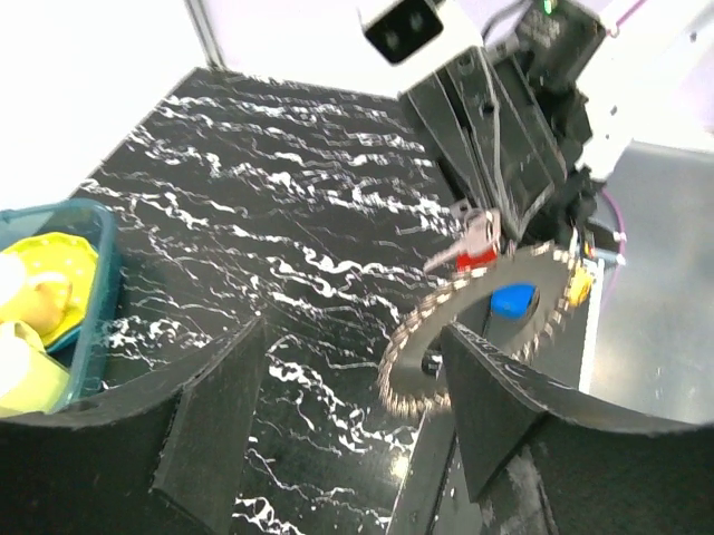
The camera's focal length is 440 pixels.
Which way, and how far, should the hand shift sideways to be centered on the grey toothed metal disc at (462, 290), in centimetres? A rough figure will do.
right by 6cm
Tell me whether the jaws would still fall short of the grey toothed metal disc at (462, 290) once pushed 10cm along their axis. (Y/N)
N
